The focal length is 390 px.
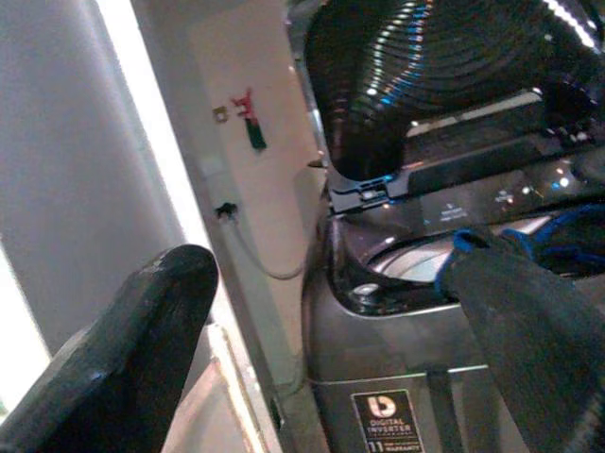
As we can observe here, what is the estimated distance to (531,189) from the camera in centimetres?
61.8

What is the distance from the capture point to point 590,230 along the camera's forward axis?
0.311 meters

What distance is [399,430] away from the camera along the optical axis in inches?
12.56

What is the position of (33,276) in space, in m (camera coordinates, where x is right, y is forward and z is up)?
(-0.121, 0.163, -0.020)

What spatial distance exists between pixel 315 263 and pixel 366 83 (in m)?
0.346

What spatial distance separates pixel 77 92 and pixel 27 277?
11.7 cm

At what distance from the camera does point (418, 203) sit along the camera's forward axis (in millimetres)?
643

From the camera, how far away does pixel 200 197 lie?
29.4 centimetres

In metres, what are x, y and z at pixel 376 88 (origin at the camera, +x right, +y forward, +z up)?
(0.105, 0.589, 0.223)

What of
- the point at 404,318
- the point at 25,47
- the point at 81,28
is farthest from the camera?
the point at 404,318

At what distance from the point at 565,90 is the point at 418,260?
347 mm

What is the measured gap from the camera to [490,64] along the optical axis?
1.843 feet

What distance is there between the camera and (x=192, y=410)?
0.243 m

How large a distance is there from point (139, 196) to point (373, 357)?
22.1 cm

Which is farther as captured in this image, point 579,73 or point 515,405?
point 579,73

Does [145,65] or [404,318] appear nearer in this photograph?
[145,65]

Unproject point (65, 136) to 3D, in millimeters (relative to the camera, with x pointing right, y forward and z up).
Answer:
(-132, 201, 51)

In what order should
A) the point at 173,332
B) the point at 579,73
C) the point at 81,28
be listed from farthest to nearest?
the point at 579,73 → the point at 81,28 → the point at 173,332

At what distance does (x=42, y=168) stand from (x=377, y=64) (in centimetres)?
52.1

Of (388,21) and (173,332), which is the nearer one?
(173,332)

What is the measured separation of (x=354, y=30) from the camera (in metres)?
0.592

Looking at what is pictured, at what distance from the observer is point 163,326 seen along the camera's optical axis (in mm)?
70

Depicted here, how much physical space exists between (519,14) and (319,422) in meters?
0.617
